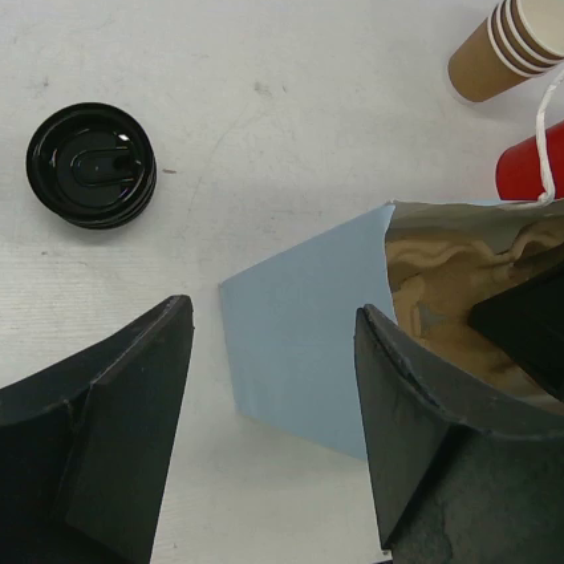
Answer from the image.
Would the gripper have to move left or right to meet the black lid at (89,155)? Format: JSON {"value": "left"}
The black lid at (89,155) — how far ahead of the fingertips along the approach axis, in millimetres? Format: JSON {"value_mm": 221}
